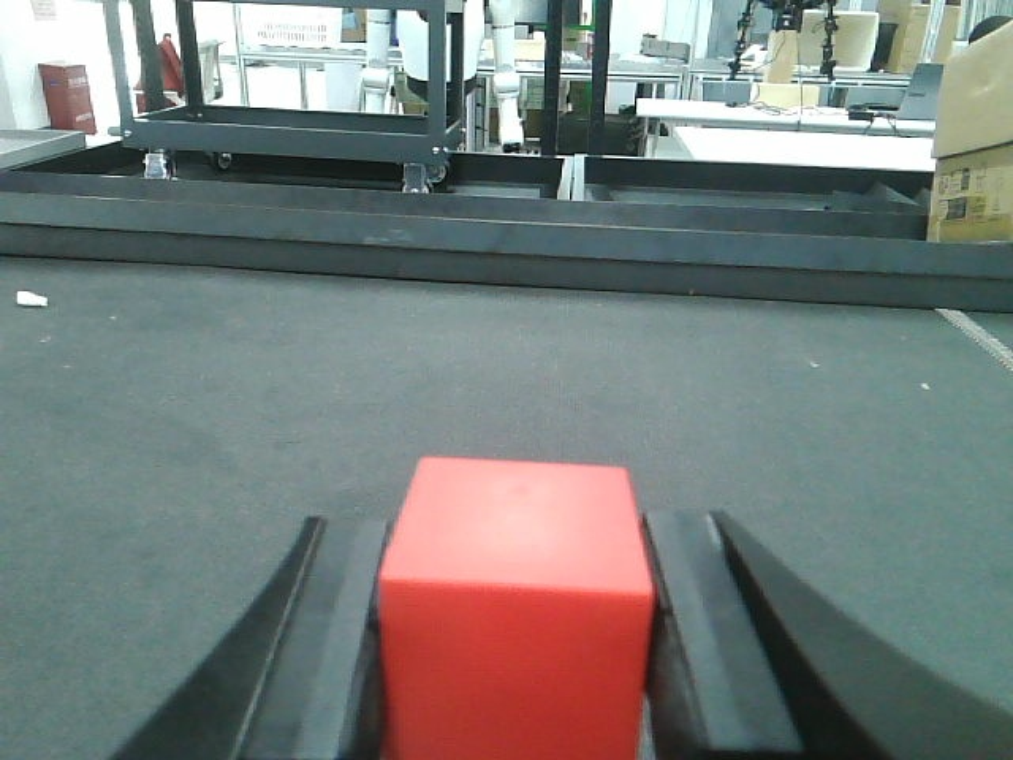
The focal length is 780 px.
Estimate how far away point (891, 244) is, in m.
0.860
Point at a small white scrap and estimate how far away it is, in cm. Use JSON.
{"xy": [26, 300], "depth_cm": 82.6}
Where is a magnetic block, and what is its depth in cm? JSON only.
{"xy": [518, 589], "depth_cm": 9.4}
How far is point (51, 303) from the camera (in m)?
0.833
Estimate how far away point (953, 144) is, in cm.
98.2
